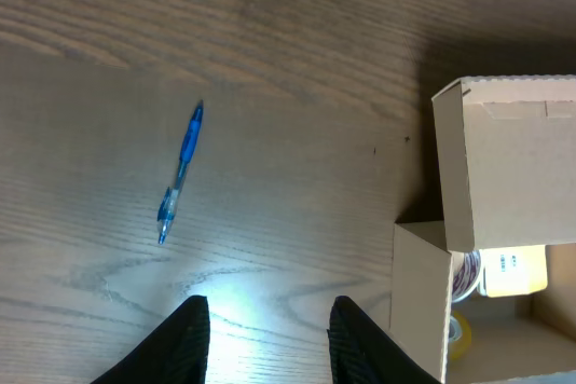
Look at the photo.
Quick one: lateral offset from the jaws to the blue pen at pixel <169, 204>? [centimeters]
Looks like 9.6 centimeters to the left.
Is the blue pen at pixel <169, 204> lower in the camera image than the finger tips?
No.
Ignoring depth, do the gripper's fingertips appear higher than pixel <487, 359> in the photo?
Yes.
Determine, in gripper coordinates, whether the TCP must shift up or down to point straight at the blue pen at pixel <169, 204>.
You'd move down.
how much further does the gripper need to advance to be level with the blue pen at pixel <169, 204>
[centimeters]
23.8 centimeters ahead.
